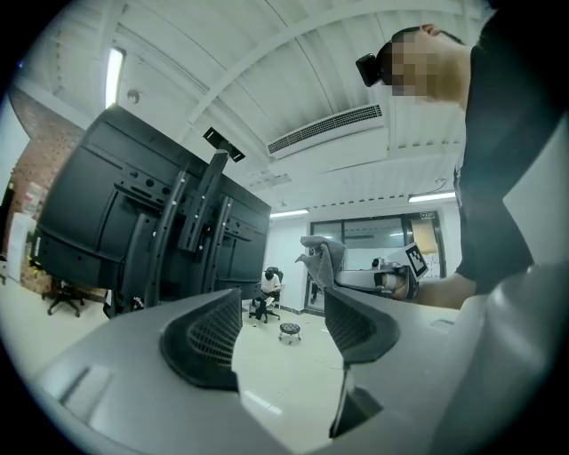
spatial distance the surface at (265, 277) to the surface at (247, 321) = 3.4 ft
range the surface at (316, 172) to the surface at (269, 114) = 3.4 ft
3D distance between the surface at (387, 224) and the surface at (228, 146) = 13.2 ft
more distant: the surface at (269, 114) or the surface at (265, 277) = The surface at (265, 277)
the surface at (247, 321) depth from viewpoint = 7.8 ft
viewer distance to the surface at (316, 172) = 6.4 ft
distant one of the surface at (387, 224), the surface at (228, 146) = The surface at (387, 224)
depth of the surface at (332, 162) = 5.5 ft
